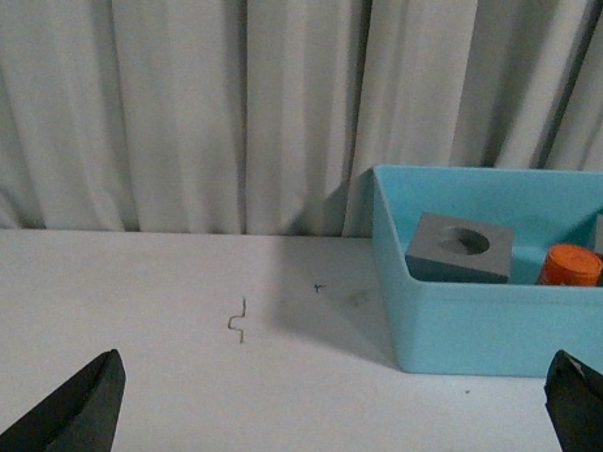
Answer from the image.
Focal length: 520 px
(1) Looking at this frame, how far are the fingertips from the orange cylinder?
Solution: approx. 16.9 inches
